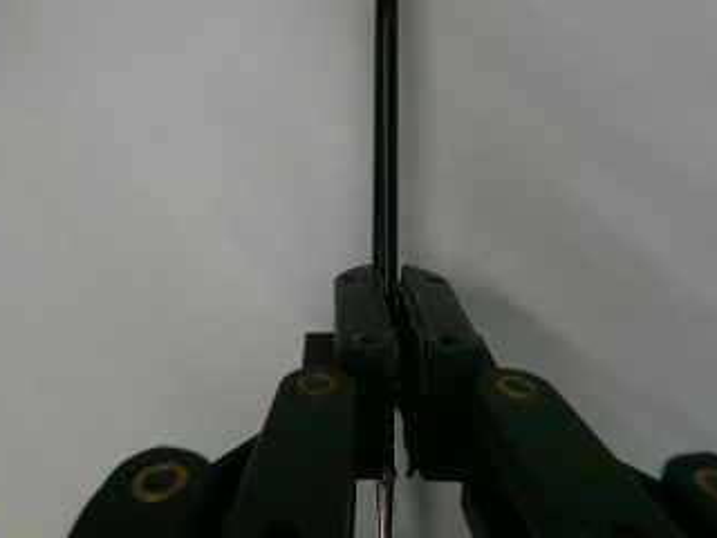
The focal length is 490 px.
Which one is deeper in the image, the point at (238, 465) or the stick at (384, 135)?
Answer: The stick at (384, 135)
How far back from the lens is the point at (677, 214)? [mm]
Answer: 114 mm
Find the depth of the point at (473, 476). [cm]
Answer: 7 cm
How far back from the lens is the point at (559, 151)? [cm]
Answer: 12 cm
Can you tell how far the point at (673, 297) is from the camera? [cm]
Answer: 11 cm
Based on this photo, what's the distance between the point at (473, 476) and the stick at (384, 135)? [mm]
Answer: 74 mm
